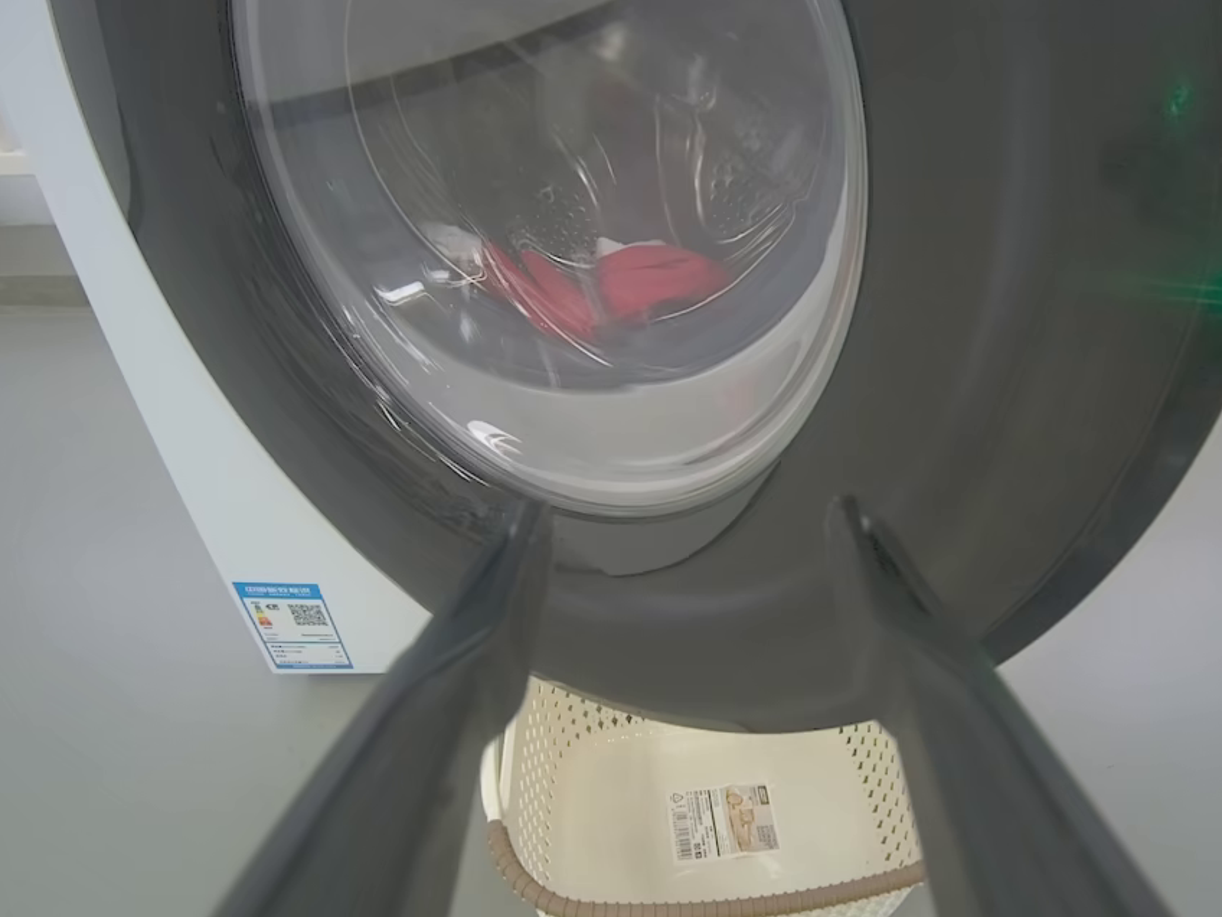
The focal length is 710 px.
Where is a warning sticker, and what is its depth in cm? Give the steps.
Pixel: (724, 826)
Endpoints: (670, 828), (773, 815)
Apparent size = √((773 - 670)² + (828 - 815)²) = 104 px
Physical size ≈ 7.5 cm
Distance from the camera = focal length × physical size / apparent size = 710 × 7.5 / 104 = 51.2 cm
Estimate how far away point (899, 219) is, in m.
0.17
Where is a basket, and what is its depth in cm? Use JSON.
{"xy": [608, 783], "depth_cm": 53.2}
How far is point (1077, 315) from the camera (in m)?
0.15
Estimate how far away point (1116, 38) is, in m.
0.13
